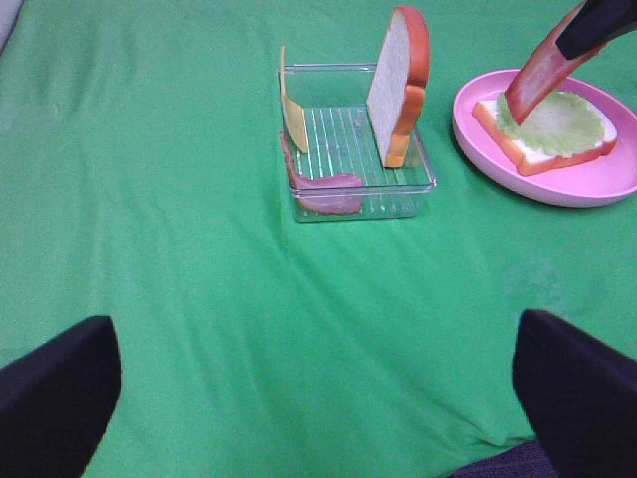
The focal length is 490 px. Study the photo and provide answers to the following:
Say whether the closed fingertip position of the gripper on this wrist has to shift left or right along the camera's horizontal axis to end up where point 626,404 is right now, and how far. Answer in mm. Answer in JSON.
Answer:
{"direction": "right", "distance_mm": 52}

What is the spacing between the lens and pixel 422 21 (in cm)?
43.8

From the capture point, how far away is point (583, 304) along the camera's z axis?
418mm

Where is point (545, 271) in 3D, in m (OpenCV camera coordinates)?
(0.203, 0.048, 0.438)

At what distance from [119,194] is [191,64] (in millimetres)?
221

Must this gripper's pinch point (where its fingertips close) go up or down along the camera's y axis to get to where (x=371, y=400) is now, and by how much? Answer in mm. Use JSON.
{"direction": "down", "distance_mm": 100}

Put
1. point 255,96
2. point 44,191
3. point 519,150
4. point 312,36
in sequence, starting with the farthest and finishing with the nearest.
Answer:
point 312,36 → point 255,96 → point 519,150 → point 44,191

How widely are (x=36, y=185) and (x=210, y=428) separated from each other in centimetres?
29.1

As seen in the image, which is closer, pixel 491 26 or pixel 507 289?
pixel 507 289

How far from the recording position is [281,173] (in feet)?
1.633

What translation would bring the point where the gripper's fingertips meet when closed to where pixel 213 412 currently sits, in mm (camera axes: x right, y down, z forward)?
(-72, 104, 223)

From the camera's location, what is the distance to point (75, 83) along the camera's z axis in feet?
1.874

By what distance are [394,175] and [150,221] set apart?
24.2cm

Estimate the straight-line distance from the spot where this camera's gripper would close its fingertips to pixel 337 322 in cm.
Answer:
27.9

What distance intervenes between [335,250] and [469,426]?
0.570ft

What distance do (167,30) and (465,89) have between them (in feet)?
1.281

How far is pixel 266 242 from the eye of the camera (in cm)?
44.1

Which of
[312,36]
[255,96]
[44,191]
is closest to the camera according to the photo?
[44,191]

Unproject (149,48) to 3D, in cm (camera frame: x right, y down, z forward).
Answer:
(-21.1, -21.3, 62.6)

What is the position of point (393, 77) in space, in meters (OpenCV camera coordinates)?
(0.073, -0.134, 0.470)

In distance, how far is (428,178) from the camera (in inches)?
17.67

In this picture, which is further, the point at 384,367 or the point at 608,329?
the point at 608,329

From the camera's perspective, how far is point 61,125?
52.3 cm

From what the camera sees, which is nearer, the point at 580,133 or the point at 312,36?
the point at 580,133

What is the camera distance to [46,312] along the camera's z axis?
0.386 metres

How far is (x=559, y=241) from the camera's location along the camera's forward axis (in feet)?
1.512

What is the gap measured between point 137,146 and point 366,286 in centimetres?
27.9
